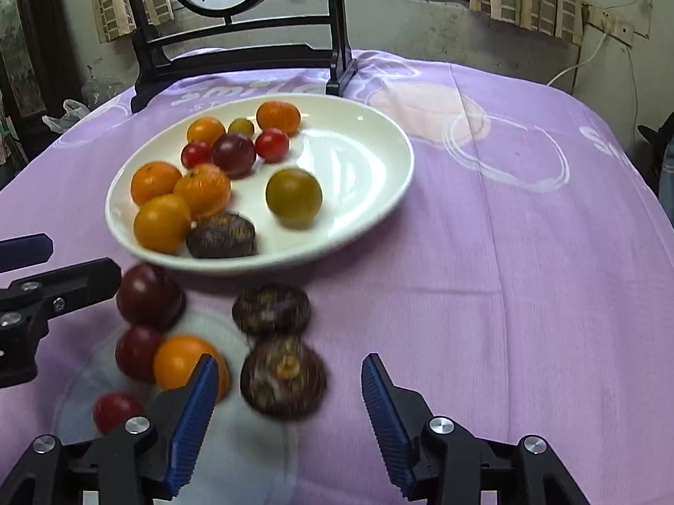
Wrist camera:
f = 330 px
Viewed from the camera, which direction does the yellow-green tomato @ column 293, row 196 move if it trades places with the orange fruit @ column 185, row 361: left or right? left
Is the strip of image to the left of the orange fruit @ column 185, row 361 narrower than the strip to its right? yes
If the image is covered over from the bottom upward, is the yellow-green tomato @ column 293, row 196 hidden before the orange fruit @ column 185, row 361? no
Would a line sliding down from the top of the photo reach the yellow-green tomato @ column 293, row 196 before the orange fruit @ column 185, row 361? yes
